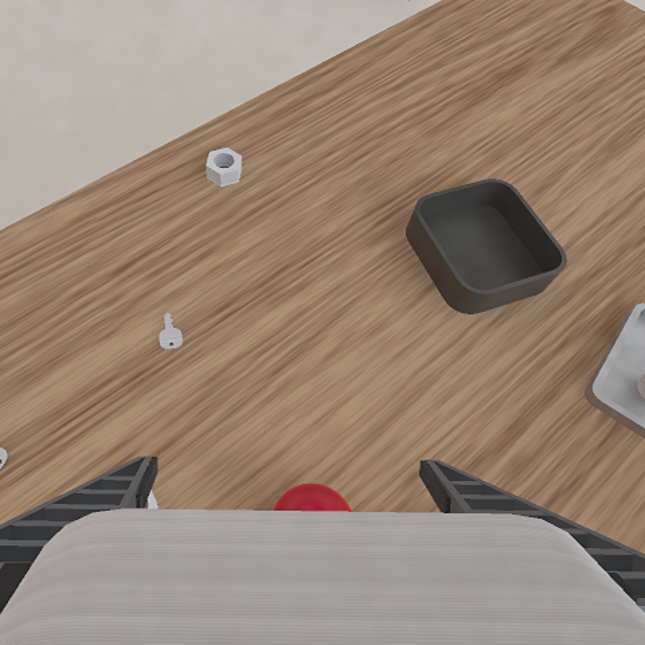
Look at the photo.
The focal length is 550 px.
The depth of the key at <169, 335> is 0.54 meters.
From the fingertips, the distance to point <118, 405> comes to 0.39 meters.
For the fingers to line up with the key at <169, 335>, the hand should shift 0.10 meters to the left.
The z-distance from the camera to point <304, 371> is 0.53 meters.
